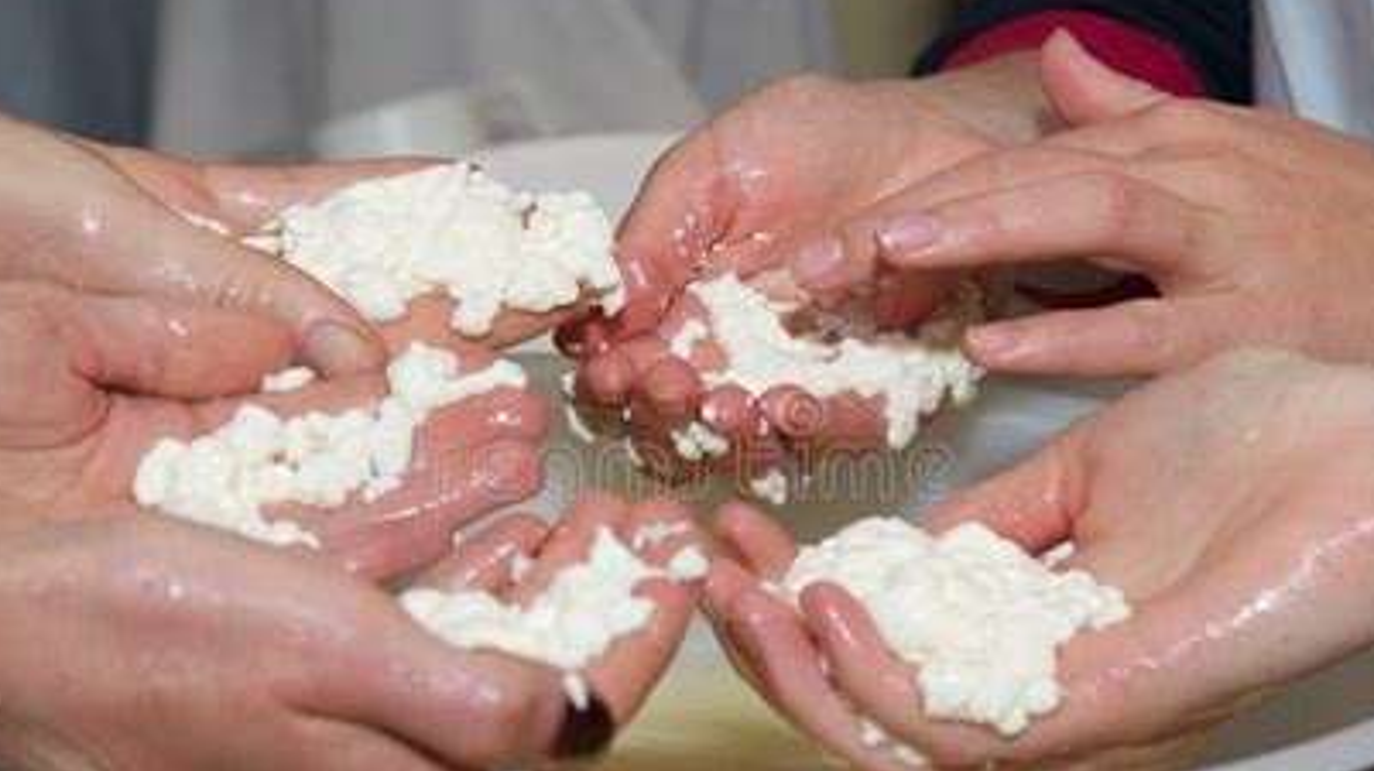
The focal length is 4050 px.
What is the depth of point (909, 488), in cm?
107.7
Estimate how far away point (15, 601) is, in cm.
80.6
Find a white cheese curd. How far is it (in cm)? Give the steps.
Location: (310, 450)
Edges: (142, 505), (522, 371)
Size in pixels = sqrt((522 - 142)^2 + (505 - 371)^2) = 403 px
Real size: about 9.5 cm
Distance = focal length * real size / size in pixels = 4050 * 9.5 / 403 = 95.5 cm
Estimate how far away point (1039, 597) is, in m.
0.904
